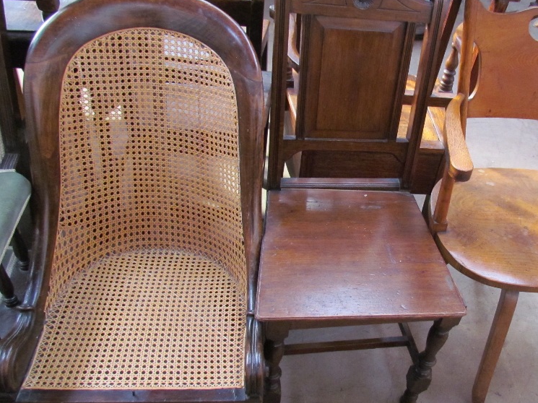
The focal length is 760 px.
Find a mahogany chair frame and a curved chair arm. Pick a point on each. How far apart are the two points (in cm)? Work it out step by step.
Mahogany chair frame: at (47, 215), depth ≈ 152.0 cm
Curved chair arm: at (453, 162), depth ≈ 158.0 cm
Gap across the image ≈ 83.1 cm
Depth gap = 158.0 - 152.0 = 6.0 cm
Total distance = √(gap across the image² + depth gap²) = √(83.1² + 6.0²) = 83.3 cm
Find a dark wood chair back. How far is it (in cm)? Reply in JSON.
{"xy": [352, 74], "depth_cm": 169.5}
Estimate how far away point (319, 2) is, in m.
1.587
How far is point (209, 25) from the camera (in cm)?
150.1
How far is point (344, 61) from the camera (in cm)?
167.3
